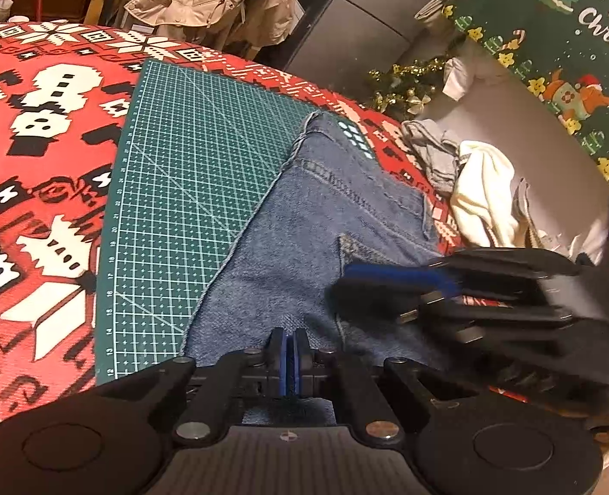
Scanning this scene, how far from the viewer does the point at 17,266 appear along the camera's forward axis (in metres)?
0.11

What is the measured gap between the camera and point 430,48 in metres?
1.27

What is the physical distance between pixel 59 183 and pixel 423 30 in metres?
1.75

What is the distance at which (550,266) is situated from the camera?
0.13m

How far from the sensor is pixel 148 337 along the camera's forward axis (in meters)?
0.14

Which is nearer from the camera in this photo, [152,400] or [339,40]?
[152,400]

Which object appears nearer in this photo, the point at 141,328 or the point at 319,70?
the point at 141,328

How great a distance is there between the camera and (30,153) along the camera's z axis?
0.15 meters

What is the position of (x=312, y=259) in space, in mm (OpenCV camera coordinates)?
(4, 7, 190)

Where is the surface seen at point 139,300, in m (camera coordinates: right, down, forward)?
(-0.082, 0.026, 0.143)

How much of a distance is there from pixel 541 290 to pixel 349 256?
0.407 feet

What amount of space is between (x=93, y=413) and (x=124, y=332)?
8.8 cm

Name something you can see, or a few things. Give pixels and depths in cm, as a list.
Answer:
- green cutting mat [187, 177]: 20.8 cm
- grey garment [432, 147]: 48.2 cm
- white sweater [484, 194]: 42.3 cm
- red patterned tablecloth [32, 134]: 15.2 cm

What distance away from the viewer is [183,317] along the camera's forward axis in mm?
152

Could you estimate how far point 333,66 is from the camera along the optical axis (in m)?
1.45

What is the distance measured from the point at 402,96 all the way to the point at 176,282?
58.27 inches

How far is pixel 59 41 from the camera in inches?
8.67

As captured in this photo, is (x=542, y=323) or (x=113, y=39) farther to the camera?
(x=113, y=39)
